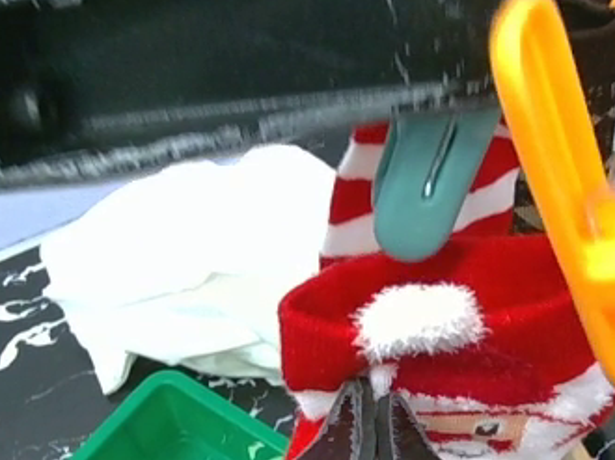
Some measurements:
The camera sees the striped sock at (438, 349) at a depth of 12.5 centimeters.
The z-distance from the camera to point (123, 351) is 56.0 centimeters.
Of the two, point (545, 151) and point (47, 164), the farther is point (47, 164).
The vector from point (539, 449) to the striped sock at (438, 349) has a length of 4.1 centimeters.
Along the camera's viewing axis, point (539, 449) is 14.5 centimeters out.
